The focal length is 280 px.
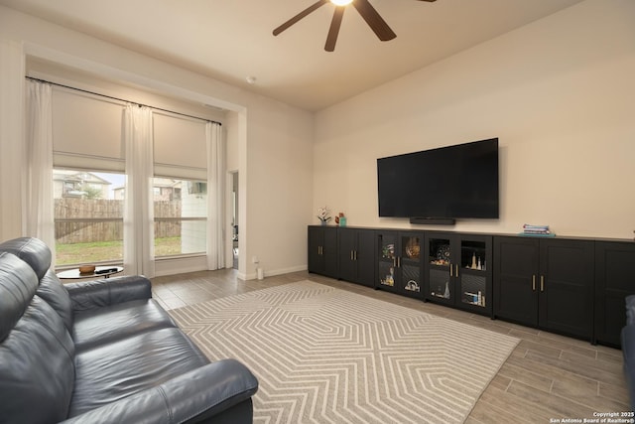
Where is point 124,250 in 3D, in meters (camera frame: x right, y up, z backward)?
(-3.25, -0.65, -4.66)

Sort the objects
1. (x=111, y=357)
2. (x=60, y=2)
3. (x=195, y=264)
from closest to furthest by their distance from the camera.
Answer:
(x=111, y=357) → (x=60, y=2) → (x=195, y=264)

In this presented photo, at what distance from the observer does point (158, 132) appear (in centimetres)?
506

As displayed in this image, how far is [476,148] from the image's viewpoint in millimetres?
3328

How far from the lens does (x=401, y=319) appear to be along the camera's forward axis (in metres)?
2.99

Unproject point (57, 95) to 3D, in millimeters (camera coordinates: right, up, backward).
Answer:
(-3895, 1736, -4133)

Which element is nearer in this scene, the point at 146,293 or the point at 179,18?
the point at 146,293

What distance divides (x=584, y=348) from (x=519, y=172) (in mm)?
1797

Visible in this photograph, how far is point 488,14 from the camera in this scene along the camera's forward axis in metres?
2.91

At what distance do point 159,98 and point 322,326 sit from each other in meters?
4.94

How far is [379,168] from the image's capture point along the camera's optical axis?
14.4 ft

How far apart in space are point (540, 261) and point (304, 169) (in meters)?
4.04

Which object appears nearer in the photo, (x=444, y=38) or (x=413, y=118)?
(x=444, y=38)

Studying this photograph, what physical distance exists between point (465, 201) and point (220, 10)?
3505 mm

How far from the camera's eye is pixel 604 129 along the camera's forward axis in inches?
105

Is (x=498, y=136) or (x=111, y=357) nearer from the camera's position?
(x=111, y=357)

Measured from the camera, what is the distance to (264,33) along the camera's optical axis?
10.5 ft

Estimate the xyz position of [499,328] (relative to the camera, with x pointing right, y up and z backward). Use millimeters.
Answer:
(1844, -1176, -2799)

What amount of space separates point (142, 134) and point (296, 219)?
310 cm

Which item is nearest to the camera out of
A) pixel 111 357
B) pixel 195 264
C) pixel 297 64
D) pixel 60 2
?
pixel 111 357

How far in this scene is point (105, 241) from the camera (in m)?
4.64

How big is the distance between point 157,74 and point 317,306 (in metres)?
3.76

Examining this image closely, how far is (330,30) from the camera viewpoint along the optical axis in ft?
8.32
